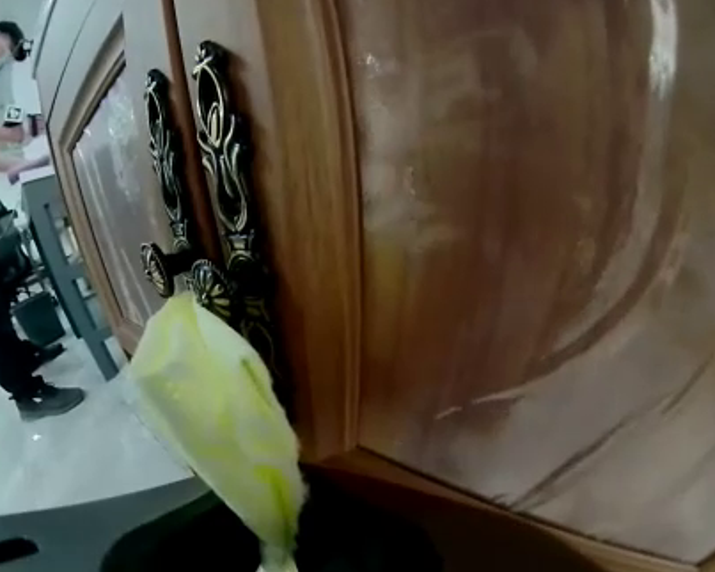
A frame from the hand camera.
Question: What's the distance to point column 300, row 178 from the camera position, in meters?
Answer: Somewhere near 0.065 m.

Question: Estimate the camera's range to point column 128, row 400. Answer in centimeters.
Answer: Approximately 58.6 cm.

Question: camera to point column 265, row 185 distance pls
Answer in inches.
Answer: Point column 265, row 185 sits about 2.7 in away.

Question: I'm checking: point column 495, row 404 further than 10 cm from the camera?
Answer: no

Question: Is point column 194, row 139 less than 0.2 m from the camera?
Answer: yes

